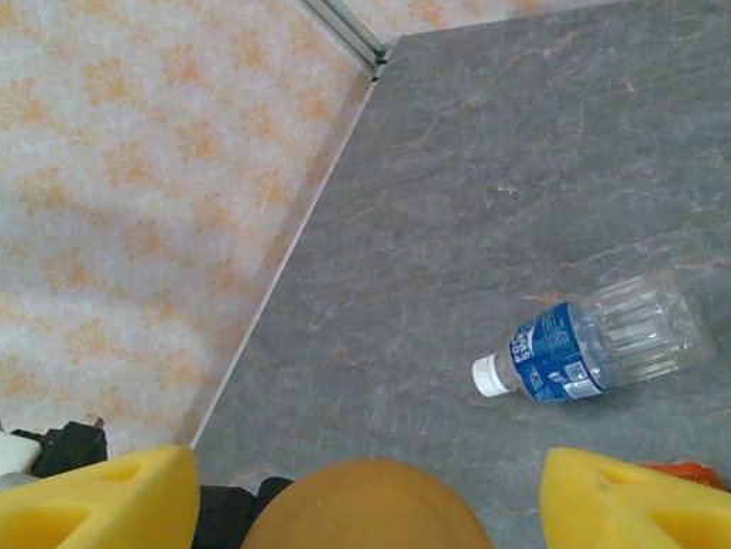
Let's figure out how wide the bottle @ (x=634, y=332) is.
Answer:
approximately 0.063 m
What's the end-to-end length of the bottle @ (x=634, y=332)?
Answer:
approximately 0.162 m
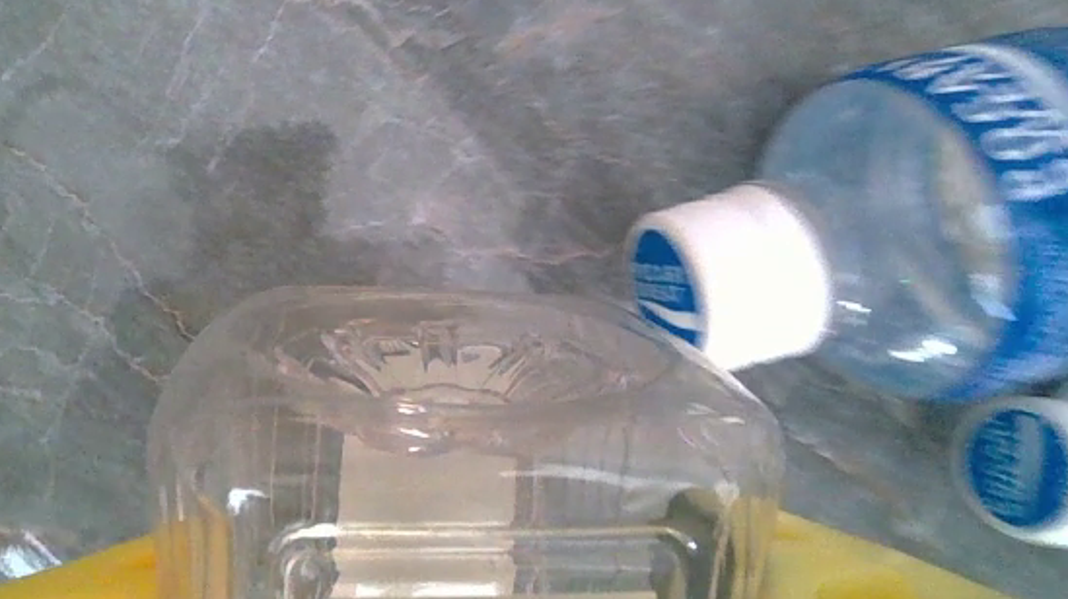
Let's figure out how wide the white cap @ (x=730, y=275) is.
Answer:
approximately 0.034 m
